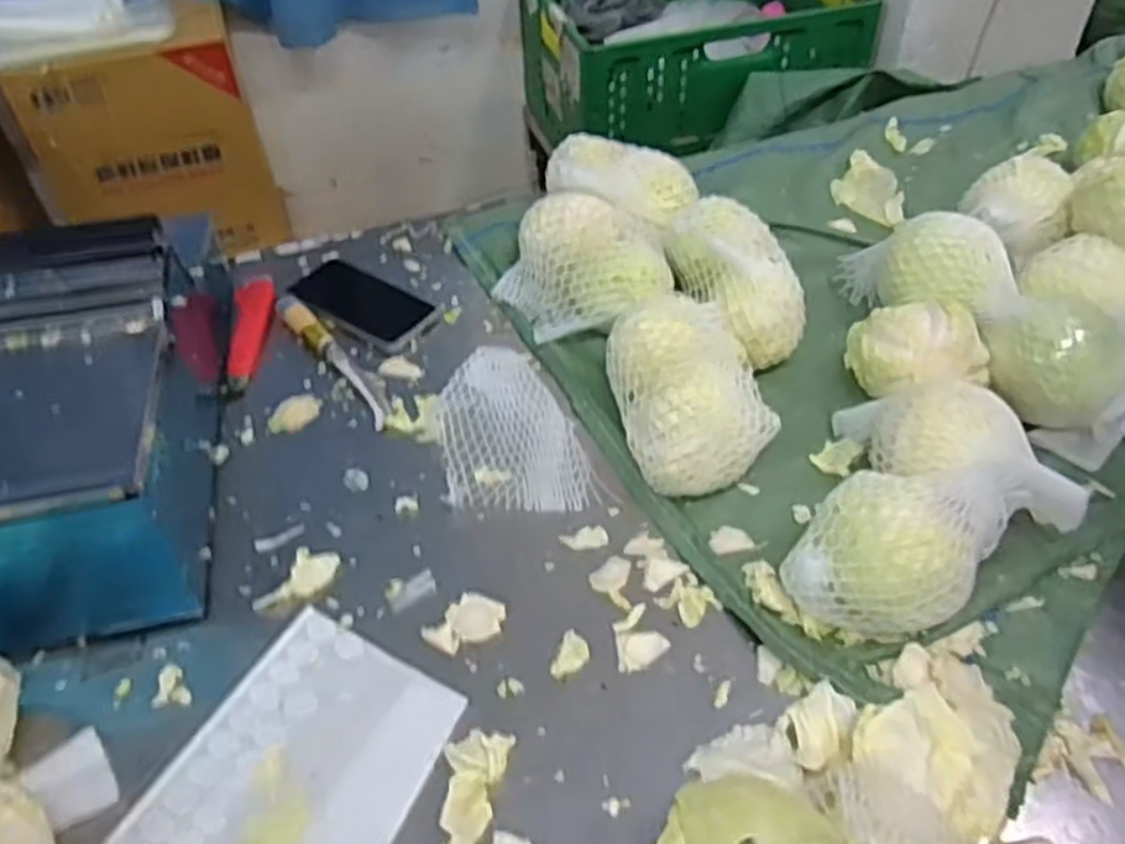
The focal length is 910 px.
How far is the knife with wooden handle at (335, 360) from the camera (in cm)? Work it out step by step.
Edge pixels: (281, 298), (389, 418)
True size parallel to the image plane ≈ 16.3 cm
Size in pixels = √((389 − 281)² + (418 − 298)²) = 161 px
Depth = focal length × true size / size in pixels = 910 × 16.3 / 161 = 92.1 cm
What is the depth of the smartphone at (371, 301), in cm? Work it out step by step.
Edge pixels: (305, 274), (418, 335)
True size parallel to the image plane ≈ 13.6 cm
Size in pixels = √((418 − 305)² + (335 − 274)²) = 128 px
Depth = focal length × true size / size in pixels = 910 × 13.6 / 128 = 96.7 cm
